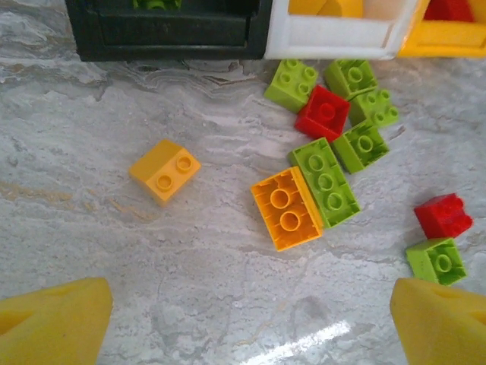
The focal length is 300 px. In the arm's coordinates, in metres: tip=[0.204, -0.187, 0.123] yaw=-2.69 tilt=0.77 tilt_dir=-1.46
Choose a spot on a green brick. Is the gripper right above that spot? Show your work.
Green brick: pixel (436, 259)
Going straight down, the gripper lands at: (199, 279)
Offset right in the image ≈ 0.178 m
Offset up in the image ≈ 0.012 m
Image right, in the arm's axes = (cos(yaw), sin(yaw)) = (cos(-2.69), sin(-2.69)) = (-0.900, -0.436)
Image up, in the arm's axes = (-sin(yaw), cos(yaw)) = (0.436, -0.900)
Move = offset right · image right + offset up · image up = 0.178 · (-0.900, -0.436) + 0.012 · (0.436, -0.900) = (-0.155, -0.088) m
Target = tip + move = (0.204, -0.187) + (-0.155, -0.088) = (0.049, -0.275) m
Distance to move = √((-0.155)² + (-0.088)²) = 0.178 m
Lined up (within 0.02 m)? 0.178 ≥ 0.02, so no
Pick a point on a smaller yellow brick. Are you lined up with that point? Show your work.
Smaller yellow brick: pixel (165, 170)
Going straight down, the gripper lands at: (199, 279)
Offset right in the image ≈ -0.028 m
Offset up in the image ≈ 0.062 m
Image right, in the arm's axes = (cos(yaw), sin(yaw)) = (cos(-2.69), sin(-2.69)) = (-0.900, -0.436)
Image up, in the arm's axes = (-sin(yaw), cos(yaw)) = (0.436, -0.900)
Move = offset right · image right + offset up · image up = -0.028 · (-0.900, -0.436) + 0.062 · (0.436, -0.900) = (0.052, -0.044) m
Target = tip + move = (0.204, -0.187) + (0.052, -0.044) = (0.256, -0.231) m
Distance to move = √(0.052² + (-0.044)²) = 0.068 m
Lined up (within 0.02 m)? 0.068 ≥ 0.02, so no
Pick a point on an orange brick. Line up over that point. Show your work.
Orange brick: pixel (287, 209)
Going straight down, the gripper lands at: (199, 279)
Offset right in the image ≈ 0.054 m
Offset up in the image ≈ 0.046 m
Image right, in the arm's axes = (cos(yaw), sin(yaw)) = (cos(-2.69), sin(-2.69)) = (-0.900, -0.436)
Image up, in the arm's axes = (-sin(yaw), cos(yaw)) = (0.436, -0.900)
Move = offset right · image right + offset up · image up = 0.054 · (-0.900, -0.436) + 0.046 · (0.436, -0.900) = (-0.029, -0.065) m
Target = tip + move = (0.204, -0.187) + (-0.029, -0.065) = (0.175, -0.252) m
Distance to move = √((-0.029)² + (-0.065)²) = 0.071 m
Lined up before the move (within 0.02 m)? 0.071 ≥ 0.02, so no
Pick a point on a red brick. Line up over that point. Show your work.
Red brick: pixel (443, 215)
Going straight down, the gripper lands at: (199, 279)
Offset right in the image ≈ 0.192 m
Offset up in the image ≈ 0.047 m
Image right, in the arm's axes = (cos(yaw), sin(yaw)) = (cos(-2.69), sin(-2.69)) = (-0.900, -0.436)
Image up, in the arm's axes = (-sin(yaw), cos(yaw)) = (0.436, -0.900)
Move = offset right · image right + offset up · image up = 0.192 · (-0.900, -0.436) + 0.047 · (0.436, -0.900) = (-0.152, -0.126) m
Target = tip + move = (0.204, -0.187) + (-0.152, -0.126) = (0.052, -0.313) m
Distance to move = √((-0.152)² + (-0.126)²) = 0.197 m
Lined up before the move (within 0.02 m)? 0.197 ≥ 0.02, so no
